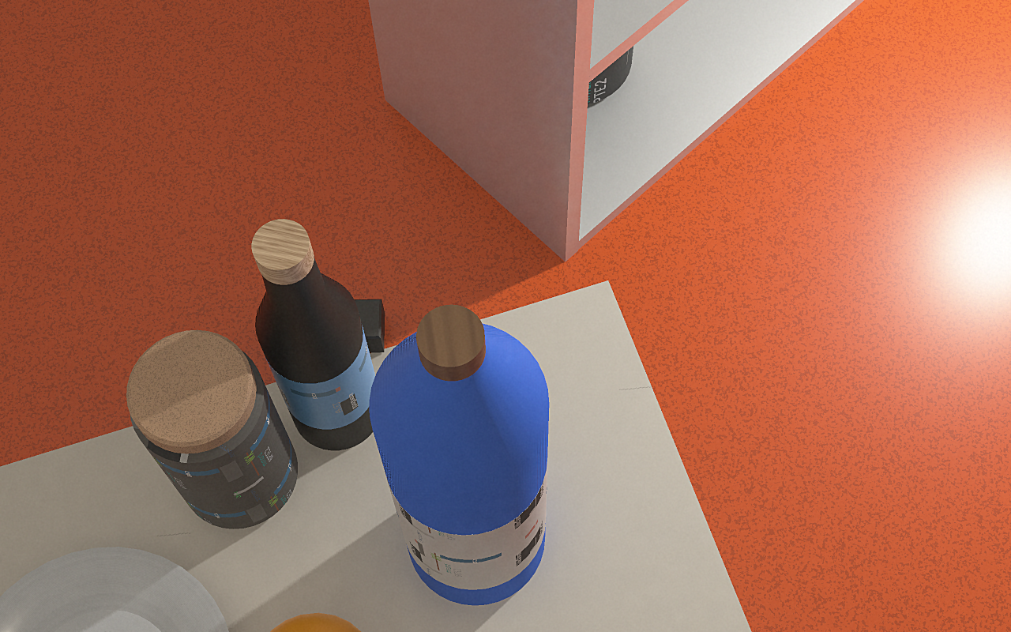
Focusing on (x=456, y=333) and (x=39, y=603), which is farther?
(x=39, y=603)

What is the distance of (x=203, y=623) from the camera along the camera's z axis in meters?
0.849

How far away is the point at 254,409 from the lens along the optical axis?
777 millimetres

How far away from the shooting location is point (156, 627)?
85.8 cm

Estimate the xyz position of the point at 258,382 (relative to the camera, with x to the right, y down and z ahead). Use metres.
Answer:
(-0.141, 0.038, 0.785)

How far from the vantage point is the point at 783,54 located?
3.360 feet

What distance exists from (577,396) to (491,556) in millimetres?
183

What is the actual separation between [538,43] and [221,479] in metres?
0.308

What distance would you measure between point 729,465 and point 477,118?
0.927 feet

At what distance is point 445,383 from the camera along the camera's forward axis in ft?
2.010

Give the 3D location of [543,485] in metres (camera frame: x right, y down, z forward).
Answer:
(0.021, 0.092, 0.746)

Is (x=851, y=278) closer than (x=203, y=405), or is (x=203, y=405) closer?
(x=203, y=405)

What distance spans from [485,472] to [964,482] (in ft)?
1.289

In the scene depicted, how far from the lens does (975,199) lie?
98.3 centimetres

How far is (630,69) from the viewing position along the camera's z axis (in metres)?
1.021

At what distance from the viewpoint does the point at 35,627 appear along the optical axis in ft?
2.805

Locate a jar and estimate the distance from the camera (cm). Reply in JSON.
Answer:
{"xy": [212, 428], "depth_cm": 75.5}

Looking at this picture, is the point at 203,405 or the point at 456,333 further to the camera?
the point at 203,405
